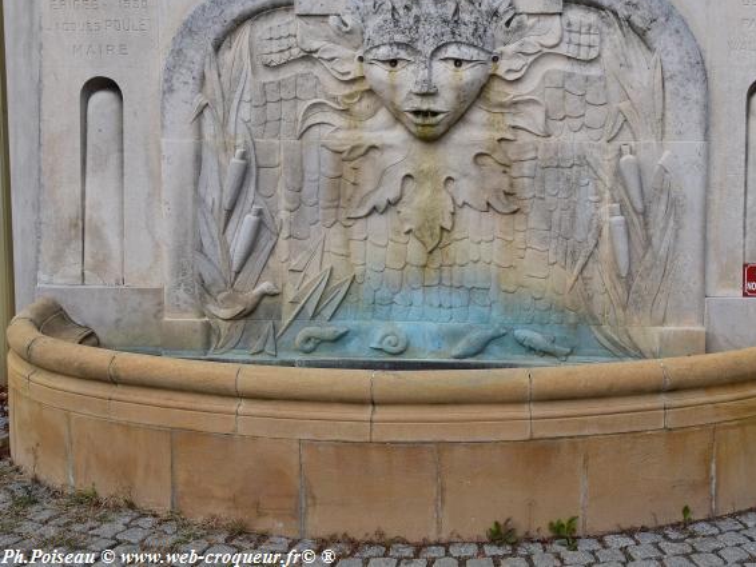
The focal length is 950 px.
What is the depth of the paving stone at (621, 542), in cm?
482.0
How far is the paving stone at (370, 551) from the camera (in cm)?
473.8
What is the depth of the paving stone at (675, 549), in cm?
473.8
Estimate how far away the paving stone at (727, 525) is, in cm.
500.8
